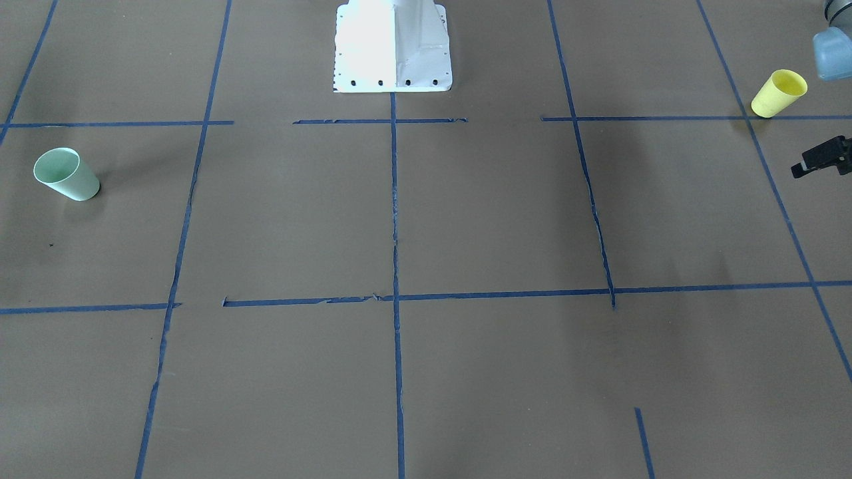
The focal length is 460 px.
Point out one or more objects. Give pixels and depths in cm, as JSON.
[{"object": "yellow plastic cup", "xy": [783, 88], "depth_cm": 99.8}, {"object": "green plastic cup", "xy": [63, 169], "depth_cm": 86.6}]
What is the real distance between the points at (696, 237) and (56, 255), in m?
1.213
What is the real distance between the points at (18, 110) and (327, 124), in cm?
64.1
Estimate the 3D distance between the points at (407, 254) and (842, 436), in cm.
79.9
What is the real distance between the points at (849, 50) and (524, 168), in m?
0.512
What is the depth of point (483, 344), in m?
0.809
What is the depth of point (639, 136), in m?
1.012
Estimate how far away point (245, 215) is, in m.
0.889
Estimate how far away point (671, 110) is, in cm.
105.2
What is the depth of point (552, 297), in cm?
84.8
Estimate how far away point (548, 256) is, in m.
0.883
